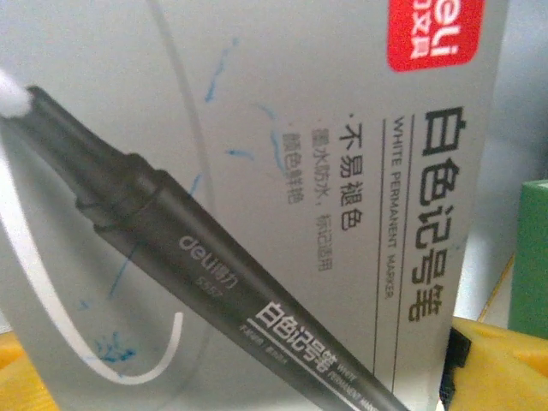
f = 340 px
viewer distance to the spot at 458,168 = 0.062 metres
spatial distance the spot at 357,396 to the spot at 260,278 = 0.046 metres
the spot at 357,396 depth (from camera) = 0.083 metres
the spot at 308,366 depth from viewpoint = 0.075 metres
depth of the spot at 24,338 = 0.056 metres
